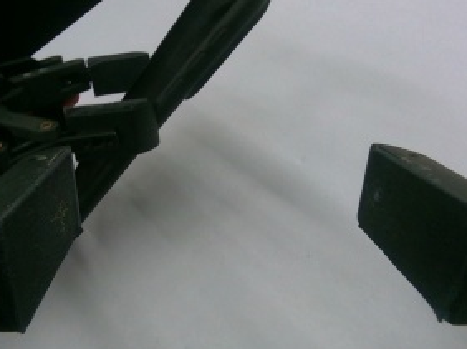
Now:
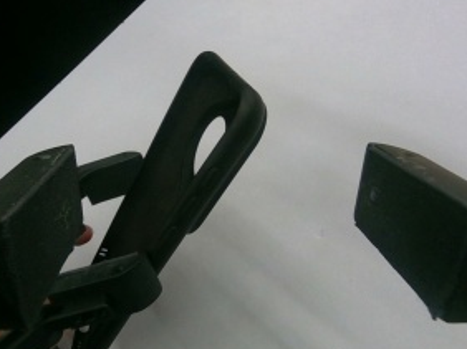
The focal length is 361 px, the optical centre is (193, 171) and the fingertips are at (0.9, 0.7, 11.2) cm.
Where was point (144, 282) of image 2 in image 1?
[148, 126]
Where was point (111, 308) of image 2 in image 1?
[118, 140]
